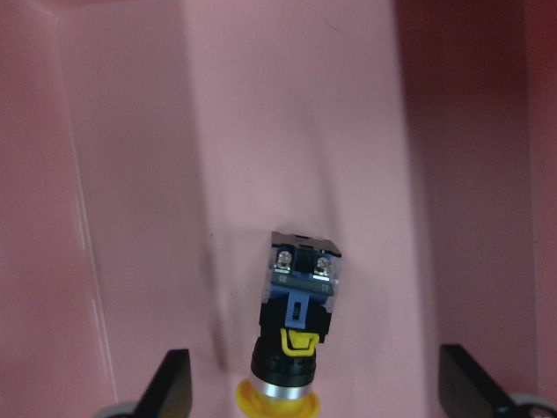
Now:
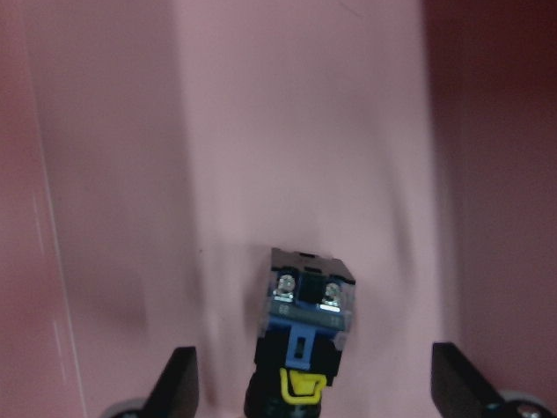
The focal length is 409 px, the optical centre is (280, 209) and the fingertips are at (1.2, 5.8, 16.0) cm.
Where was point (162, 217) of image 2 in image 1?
[177, 208]
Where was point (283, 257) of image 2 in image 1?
[282, 237]
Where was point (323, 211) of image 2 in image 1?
[315, 200]
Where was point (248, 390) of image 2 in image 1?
[254, 351]
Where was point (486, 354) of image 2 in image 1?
[456, 318]
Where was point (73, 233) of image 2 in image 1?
[102, 223]
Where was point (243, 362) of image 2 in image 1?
[249, 330]
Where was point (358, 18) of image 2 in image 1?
[341, 36]
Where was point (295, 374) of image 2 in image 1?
[293, 332]
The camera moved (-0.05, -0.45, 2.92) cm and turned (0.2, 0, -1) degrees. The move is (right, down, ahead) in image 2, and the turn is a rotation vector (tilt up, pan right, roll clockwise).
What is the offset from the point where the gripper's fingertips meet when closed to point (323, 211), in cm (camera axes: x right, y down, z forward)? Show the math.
Match in image 1: (315, 200)
Lens distortion: small
Without the rotation = (315, 200) rotated by (-0.2, 0, 1) degrees = (315, 202)
Shift in y = 202 - 211 = -9 px, too small to triangulate
Depth by eye ≈ 17.0 cm
Right of the camera = (x - centre x) · depth / focal length = (323 - 280) · 17.0 / 409 = 1.8 cm
Down from the camera = (y - centre y) · depth / focal length = (211 - 209) · 17.0 / 409 = 0.1 cm
From the fingertips = (right, down, depth) - fingertips = (1.8, 0.1, 17.0) - (1.2, 5.8, 16.0) = (0.6, -5.7, 1.0) cm
Between the fingers? no
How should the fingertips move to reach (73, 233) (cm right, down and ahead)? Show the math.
Match in image 1: (102, 223)
Lens distortion: small
Without the rotation = (102, 223) rotated by (-0.2, 0, 1) degrees = (102, 221)
Shift in x = 102 - 73 = 29 px
Pixels from centre = 102 - 280 = -178 px
Depth = (focal length · move right - pixels from centre · move ahead) / shift = (409 · (-0.05) - (-178) · 2.92) / 29 = (-20.45 - (-519.76)) / 29 = 499.31 / 29 = 17.2 cm
Right of the camera = (x - centre x) · depth / focal length = (73 - 280) · 17.2 / 409 = -8.7 cm
Down from the camera = (y - centre y) · depth / focal length = (233 - 209) · 17.2 / 409 = 1.0 cm
From the fingertips = (right, down, depth) - fingertips = (-8.7, 1.0, 17.2) - (1.2, 5.8, 16.0) = (-9.9, -4.8, 1.2) cm
Between the fingers? no
